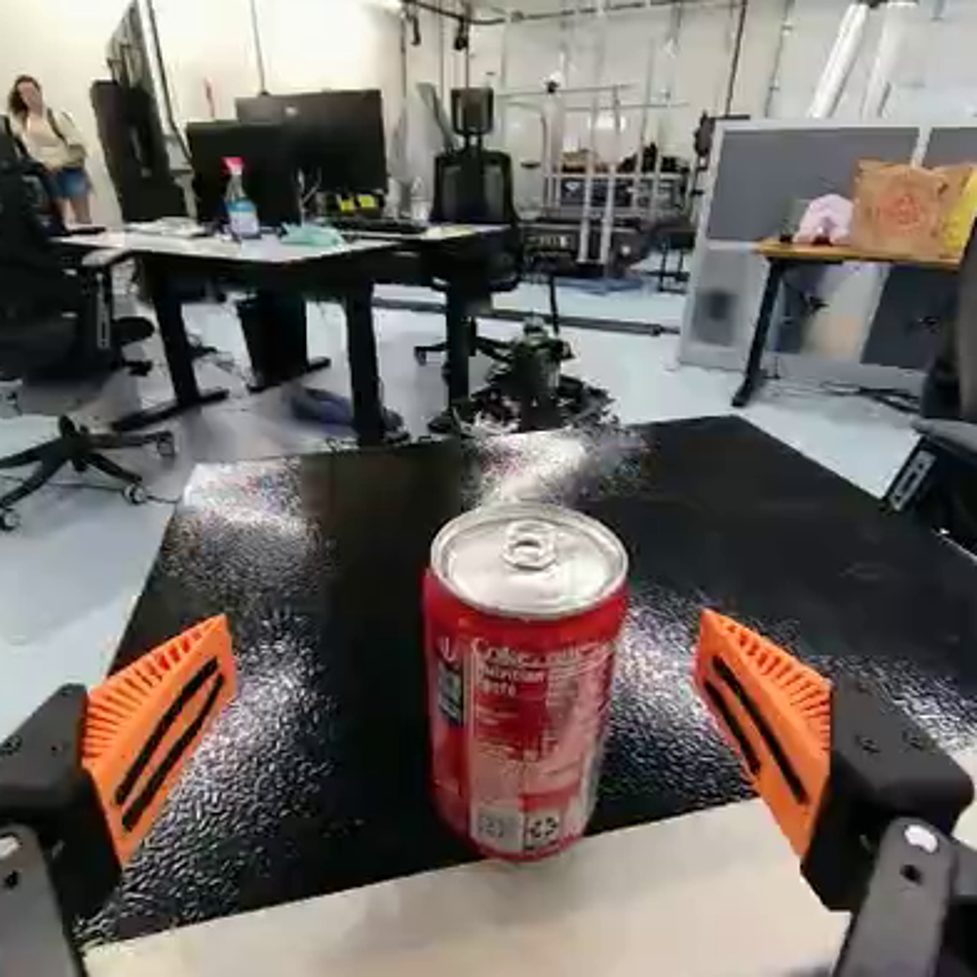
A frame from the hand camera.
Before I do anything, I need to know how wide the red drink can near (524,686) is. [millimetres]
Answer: about 51 millimetres
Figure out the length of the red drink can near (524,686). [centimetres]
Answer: about 11.2 centimetres
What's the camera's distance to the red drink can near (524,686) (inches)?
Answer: about 6.0 inches
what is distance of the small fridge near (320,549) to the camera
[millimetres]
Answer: about 352 millimetres
